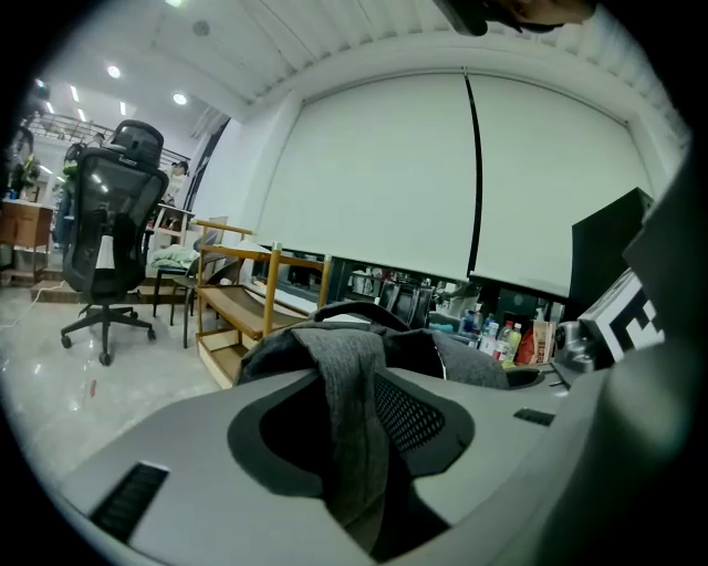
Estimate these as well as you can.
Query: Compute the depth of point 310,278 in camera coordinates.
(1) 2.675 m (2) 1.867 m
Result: 2
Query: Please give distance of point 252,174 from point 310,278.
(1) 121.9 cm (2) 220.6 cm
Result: 1
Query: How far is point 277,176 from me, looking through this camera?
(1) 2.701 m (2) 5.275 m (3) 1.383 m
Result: 3
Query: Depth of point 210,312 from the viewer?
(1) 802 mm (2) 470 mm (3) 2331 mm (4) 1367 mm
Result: 4
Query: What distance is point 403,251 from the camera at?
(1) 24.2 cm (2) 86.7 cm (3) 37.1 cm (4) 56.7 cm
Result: 2
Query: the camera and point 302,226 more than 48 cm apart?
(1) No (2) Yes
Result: 2
